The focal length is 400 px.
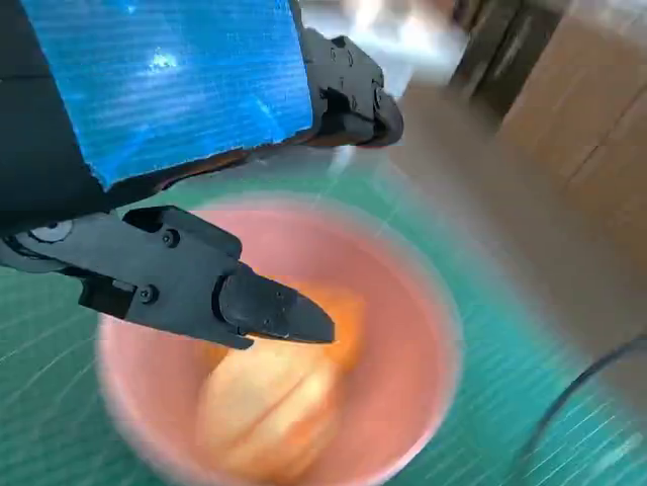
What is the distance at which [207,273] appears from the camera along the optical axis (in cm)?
9.5

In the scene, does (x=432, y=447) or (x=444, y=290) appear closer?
(x=432, y=447)

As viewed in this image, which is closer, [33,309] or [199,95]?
[199,95]

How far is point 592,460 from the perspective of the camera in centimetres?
30.6

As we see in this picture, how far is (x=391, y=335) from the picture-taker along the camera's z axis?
0.277m

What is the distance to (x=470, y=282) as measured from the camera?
428 millimetres

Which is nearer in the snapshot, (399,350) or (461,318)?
(399,350)

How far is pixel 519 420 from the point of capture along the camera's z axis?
320mm

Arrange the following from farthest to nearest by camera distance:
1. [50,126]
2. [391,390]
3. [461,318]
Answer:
1. [461,318]
2. [391,390]
3. [50,126]

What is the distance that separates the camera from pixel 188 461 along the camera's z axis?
0.164m

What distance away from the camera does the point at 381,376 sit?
0.868 feet

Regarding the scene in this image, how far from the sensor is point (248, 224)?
0.956 feet

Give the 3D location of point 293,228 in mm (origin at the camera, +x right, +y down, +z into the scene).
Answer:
(-22, -13, 303)

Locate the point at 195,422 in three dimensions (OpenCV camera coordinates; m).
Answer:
(-0.067, 0.094, 0.208)

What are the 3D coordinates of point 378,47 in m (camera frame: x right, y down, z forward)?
(0.120, -0.423, 0.842)

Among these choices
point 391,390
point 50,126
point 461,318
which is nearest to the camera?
point 50,126

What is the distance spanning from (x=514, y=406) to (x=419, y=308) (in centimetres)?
14.4

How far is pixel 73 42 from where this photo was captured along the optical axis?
50 mm

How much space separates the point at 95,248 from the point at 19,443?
0.238m

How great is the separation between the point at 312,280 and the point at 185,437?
0.152 metres

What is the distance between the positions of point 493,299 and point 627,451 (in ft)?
0.528

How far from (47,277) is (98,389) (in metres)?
0.113

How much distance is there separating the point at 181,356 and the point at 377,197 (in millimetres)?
339
